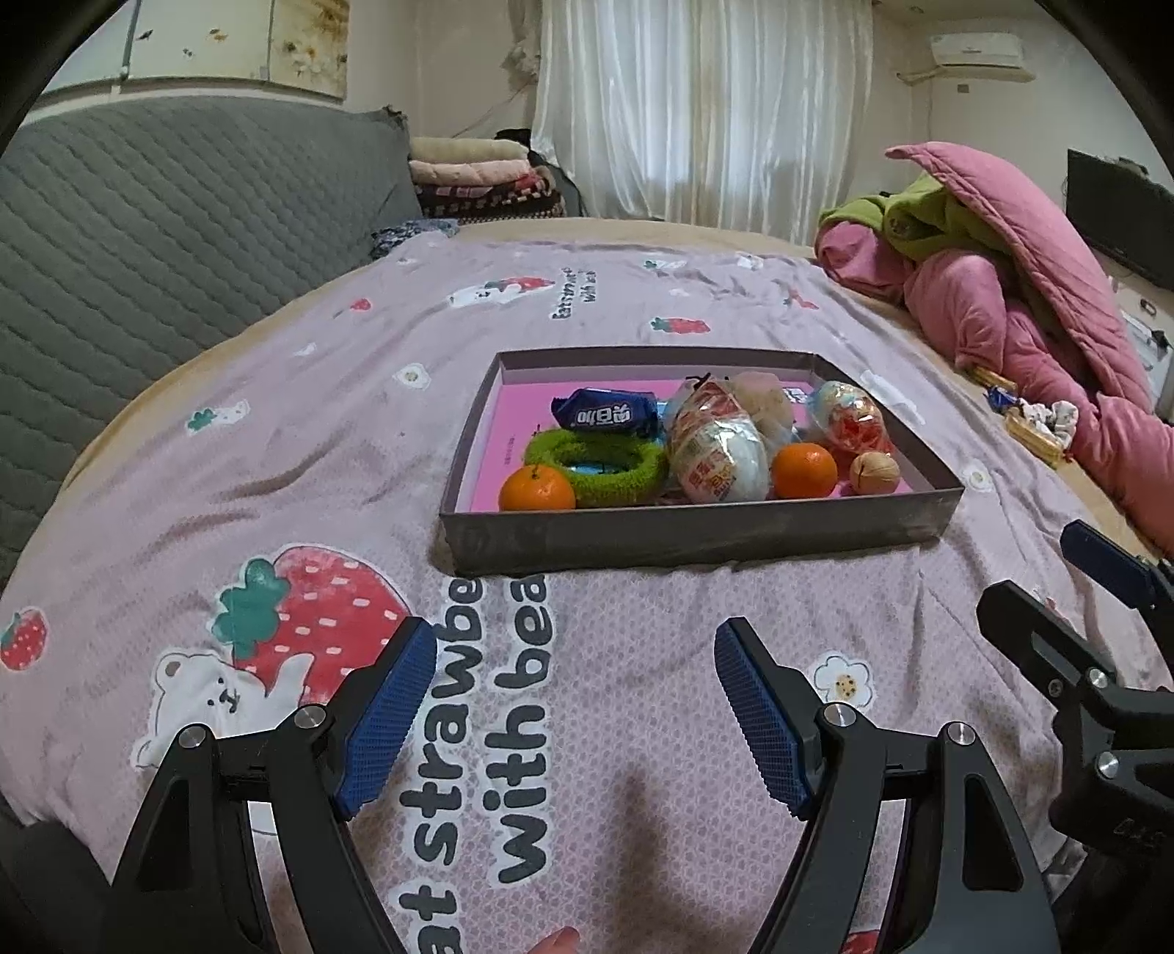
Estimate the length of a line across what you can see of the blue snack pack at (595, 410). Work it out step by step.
Actual size ~ 6.4 cm
Endpoints: (551, 407), (657, 416)
Size in the image = sqrt((657 - 551)**2 + (416 - 407)**2) = 106 px
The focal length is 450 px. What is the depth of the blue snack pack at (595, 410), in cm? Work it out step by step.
Distance from the camera = focal length * actual size / size in the image = 450 * 6.4 / 106 = 27.2 cm
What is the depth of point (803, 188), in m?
2.15
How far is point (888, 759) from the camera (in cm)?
6.0
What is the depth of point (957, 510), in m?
0.25
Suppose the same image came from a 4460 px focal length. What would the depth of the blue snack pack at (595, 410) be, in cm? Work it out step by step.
Distance from the camera = focal length * actual size / size in the image = 4460 * 6.4 / 106 = 269.3 cm
